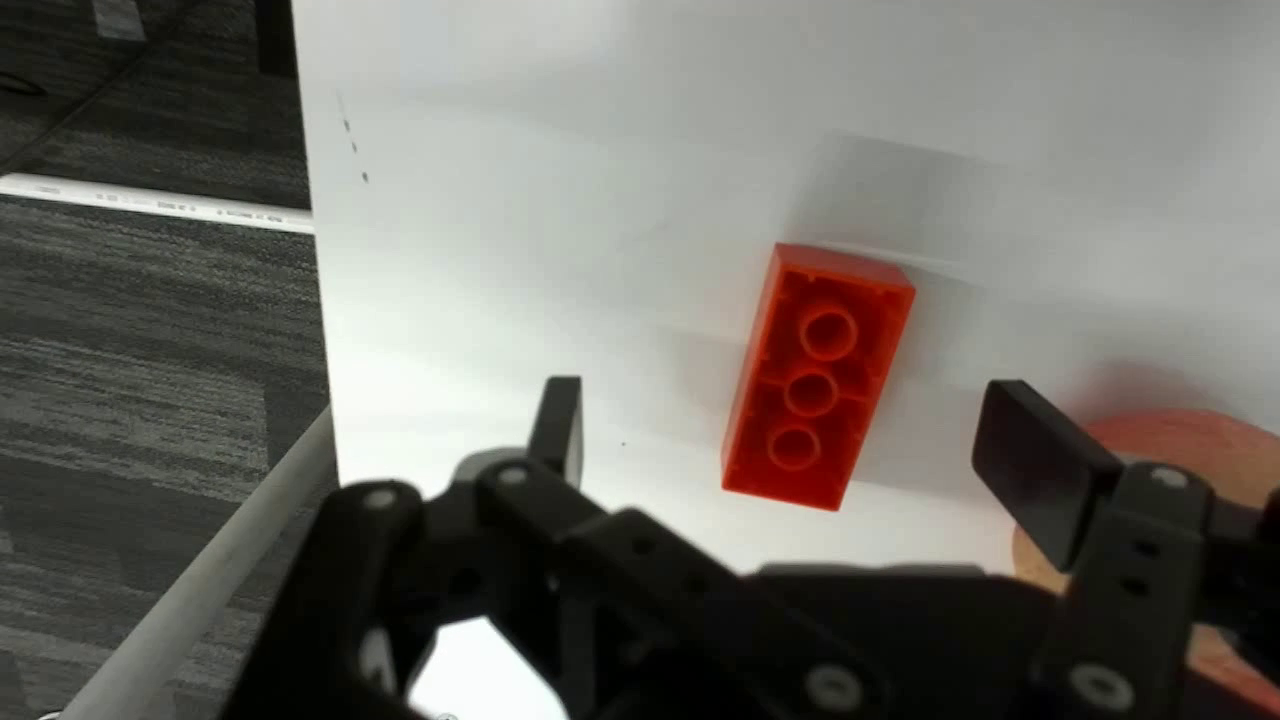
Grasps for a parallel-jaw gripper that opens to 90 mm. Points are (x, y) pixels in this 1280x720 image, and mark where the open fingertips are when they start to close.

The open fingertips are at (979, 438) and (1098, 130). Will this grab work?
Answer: No

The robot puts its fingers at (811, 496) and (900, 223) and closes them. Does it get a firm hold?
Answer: Yes

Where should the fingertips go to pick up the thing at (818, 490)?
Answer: [[702, 343], [903, 382]]

